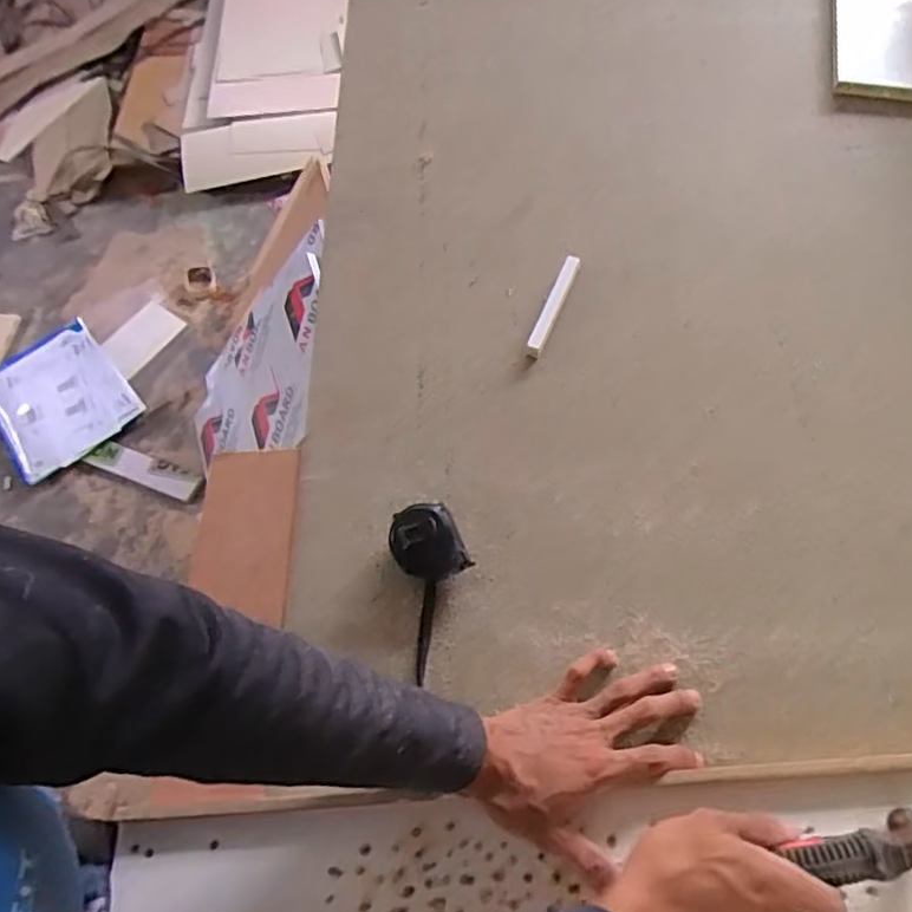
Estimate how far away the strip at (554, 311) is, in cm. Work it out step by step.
Edges: (576, 256), (529, 357)
Real span ≈ 11.9 cm
Span in pixels = √((576 − 529)² + (357 − 256)²) = 111 px
Focal length ≈ 690 px
Distance = focal length × real span / span in pixels = 690 × 11.9 / 111 = 74.0 cm
